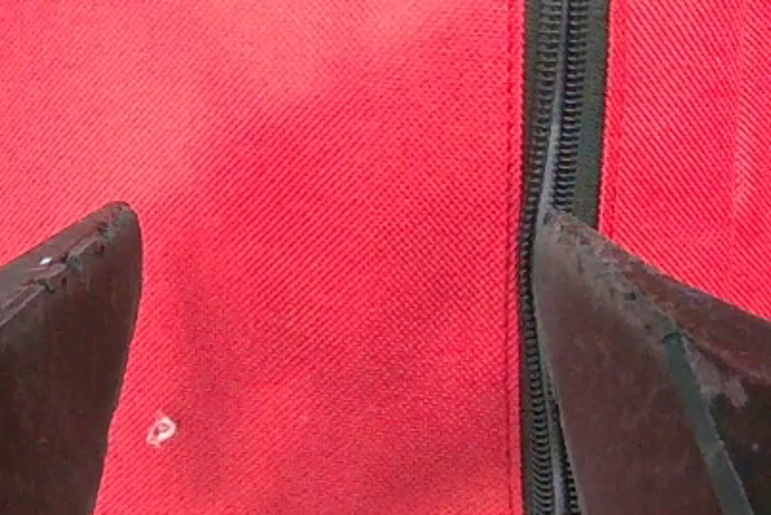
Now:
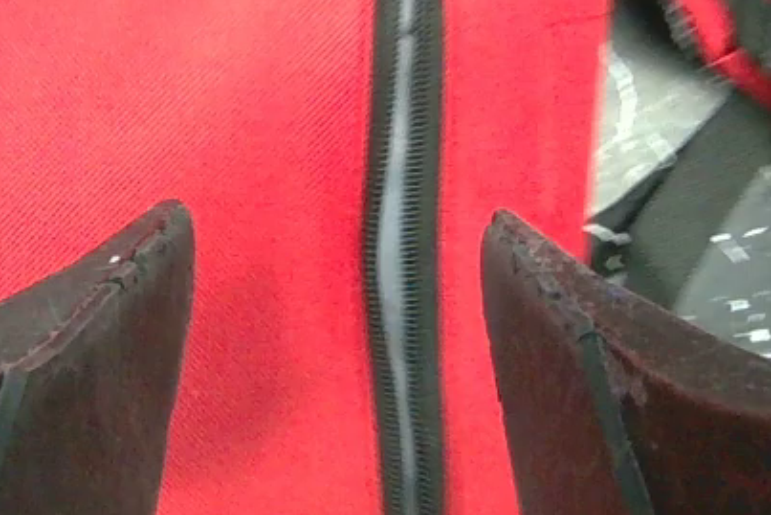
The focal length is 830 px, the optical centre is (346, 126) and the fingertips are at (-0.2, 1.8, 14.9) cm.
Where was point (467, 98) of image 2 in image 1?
[639, 68]
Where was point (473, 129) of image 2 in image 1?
[646, 105]
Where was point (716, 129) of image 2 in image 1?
out of view
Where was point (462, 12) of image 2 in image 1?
out of view
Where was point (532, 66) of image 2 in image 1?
[725, 26]
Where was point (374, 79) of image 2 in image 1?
[519, 44]
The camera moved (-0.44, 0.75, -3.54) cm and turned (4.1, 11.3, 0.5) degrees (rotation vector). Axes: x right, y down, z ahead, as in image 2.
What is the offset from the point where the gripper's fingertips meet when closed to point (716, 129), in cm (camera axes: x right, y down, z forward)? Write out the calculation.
Same point in image 1: out of view, so can't triangulate
Depth ≈ 27.7 cm
Right of the camera = (x - centre x) * depth / focal length = (716 - 346) * 27.7 / 830 = 12.3 cm
Down from the camera = (y - centre y) * depth / focal length = (129 - 126) * 27.7 / 830 = 0.1 cm
From the fingertips = (right, down, depth) - fingertips = (12.3, 0.1, 27.7) - (-0.2, 1.8, 14.9) = (12.5, -1.7, 12.8) cm
Would closing now pinch that exact spot? no
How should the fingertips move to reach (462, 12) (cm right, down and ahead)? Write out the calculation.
Same point in image 1: out of view, so can't triangulate
Depth ≈ 19.3 cm
Right of the camera = (x - centre x) * depth / focal length = (462 - 346) * 19.3 / 830 = 2.7 cm
Down from the camera = (y - centre y) * depth / focal length = (12 - 126) * 19.3 / 830 = -2.7 cm
From the fingertips = (right, down, depth) - fingertips = (2.7, -2.7, 19.3) - (-0.2, 1.8, 14.9) = (2.9, -4.5, 4.4) cm
Would closing now pinch that exact spot? no
